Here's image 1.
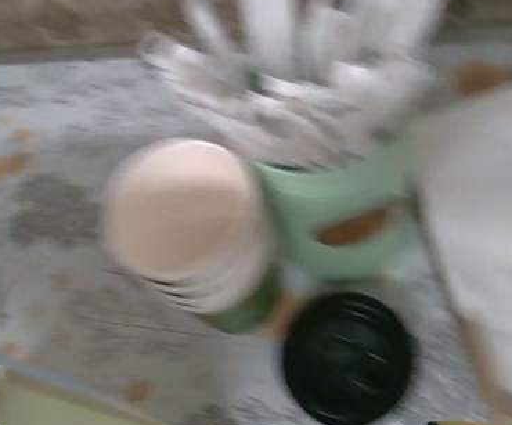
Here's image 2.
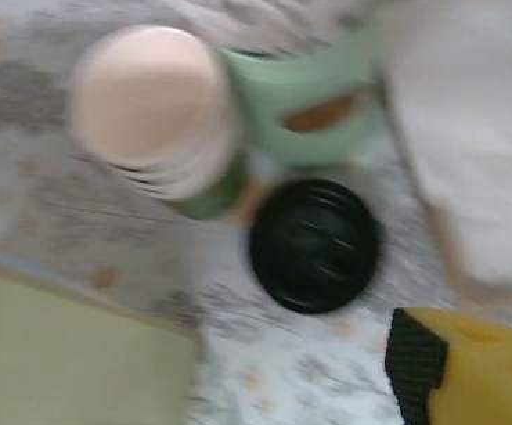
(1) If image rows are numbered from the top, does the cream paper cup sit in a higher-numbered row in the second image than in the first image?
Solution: No
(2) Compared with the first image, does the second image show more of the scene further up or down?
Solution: Down
